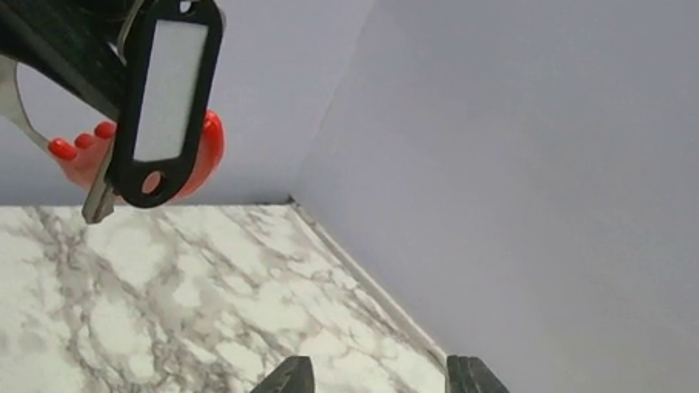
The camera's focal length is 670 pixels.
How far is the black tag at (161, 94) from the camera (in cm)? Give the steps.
Actual size ~ 1.7 cm
Edge pixels: (128, 87), (207, 104)
Size in pixels = sqrt((207 - 128)**2 + (104 - 87)**2) = 81 px
Distance from the camera = focal length * actual size / size in pixels = 670 * 1.7 / 81 = 14.1 cm
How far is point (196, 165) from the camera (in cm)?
15.9
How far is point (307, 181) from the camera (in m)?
1.018
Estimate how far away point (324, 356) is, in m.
0.751
